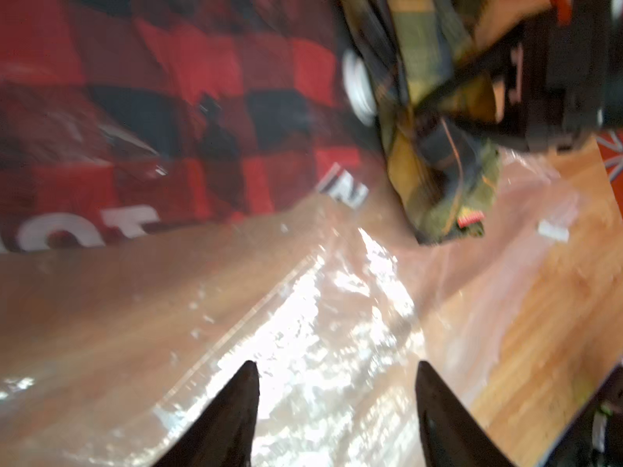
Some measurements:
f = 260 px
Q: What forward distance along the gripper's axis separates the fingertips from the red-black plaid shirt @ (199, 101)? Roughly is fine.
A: 10cm
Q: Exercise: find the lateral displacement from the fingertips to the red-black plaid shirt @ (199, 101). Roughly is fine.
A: Left: 8cm
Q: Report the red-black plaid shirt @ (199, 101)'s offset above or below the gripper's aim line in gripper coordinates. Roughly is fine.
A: Up: 8cm
